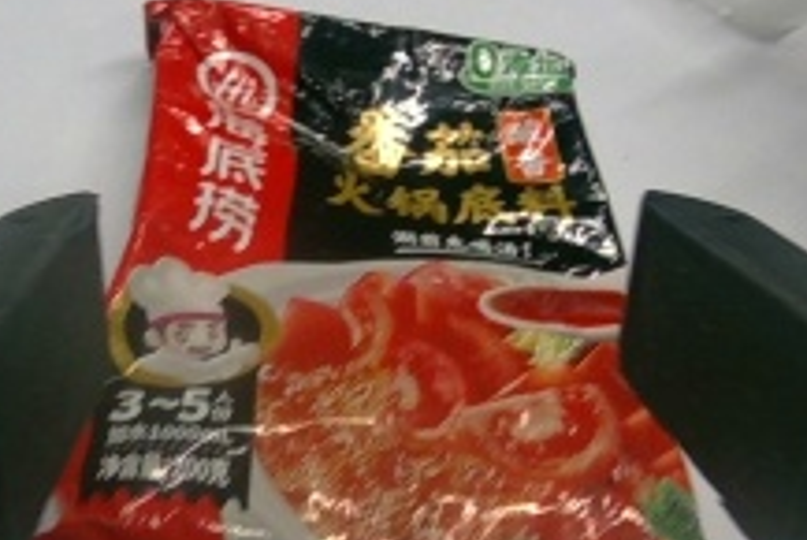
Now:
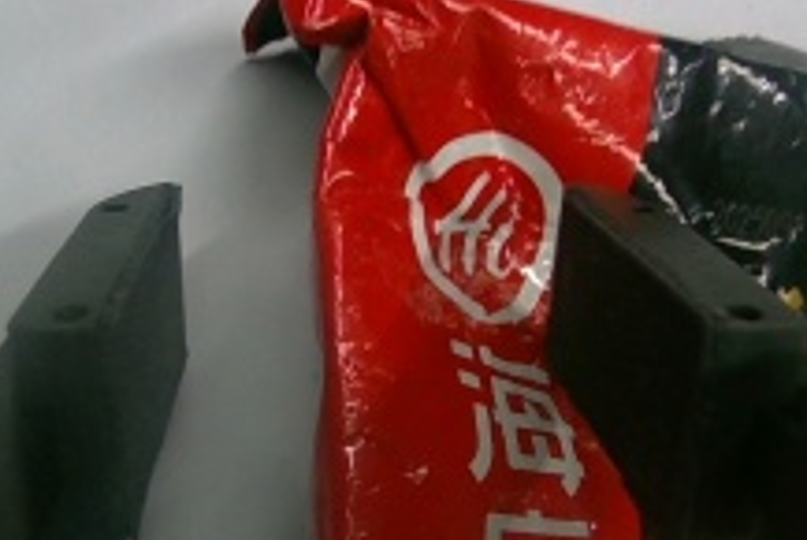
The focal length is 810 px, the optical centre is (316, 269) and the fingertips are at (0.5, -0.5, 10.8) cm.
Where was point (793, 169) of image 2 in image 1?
[373, 57]
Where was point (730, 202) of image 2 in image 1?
[342, 69]
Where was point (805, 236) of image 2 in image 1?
[387, 86]
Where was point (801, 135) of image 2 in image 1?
[373, 44]
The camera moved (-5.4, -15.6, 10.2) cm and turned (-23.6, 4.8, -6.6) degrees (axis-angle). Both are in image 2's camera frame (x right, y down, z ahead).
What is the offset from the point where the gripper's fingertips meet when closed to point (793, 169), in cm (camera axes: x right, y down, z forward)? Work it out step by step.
Match in image 1: (373, 57)
Lens distortion: small
Without the rotation = (373, 57) rotated by (23.6, -4.8, 6.6) degrees = (361, -361)
Shift in y = -361 − 169 = -530 px
Pixels from centre = -361 − 269 = -630 px
Depth = (focal length × move down − pixels from centre × move ahead) ÷ shift = (810 × (-15.6) − (-630) × 10.2) ÷ (-530) = (-12636 − (-6426)) ÷ (-530) = -6210 ÷ (-530) = 11.7 cm
Right of the camera = (x − centre x) × depth ÷ focal length = (793 − 316) × 11.7 ÷ 810 = 6.9 cm
Down from the camera = (y − centre y) × depth ÷ focal length = (169 − 269) × 11.7 ÷ 810 = -1.4 cm
Offset = (right, down, depth) − fingertips = (6.9, -1.4, 11.7) − (0.5, -0.5, 10.8) = (6.4, -0.9, 0.9) cm
Is that point where the fingertips would close? no
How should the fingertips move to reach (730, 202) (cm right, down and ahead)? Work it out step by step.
Match in image 1: (342, 69)
Lens distortion: small
Without the rotation = (342, 69) rotated by (23.6, -4.8, 6.6) degrees = (322, -349)
Shift in y = -349 − 202 = -551 px
Pixels from centre = -349 − 269 = -618 px
Depth = (focal length × move down − pixels from centre × move ahead) ÷ shift = (810 × (-15.6) − (-618) × 10.2) ÷ (-551) = (-12636 − (-6303.6)) ÷ (-551) = -6332.4 ÷ (-551) = 11.5 cm
Right of the camera = (x − centre x) × depth ÷ focal length = (730 − 316) × 11.5 ÷ 810 = 5.9 cm
Down from the camera = (y − centre y) × depth ÷ focal length = (202 − 269) × 11.5 ÷ 810 = -1.0 cm
Offset = (right, down, depth) − fingertips = (5.9, -1.0, 11.5) − (0.5, -0.5, 10.8) = (5.4, -0.5, 0.7) cm
Is that point where the fingertips would close? no
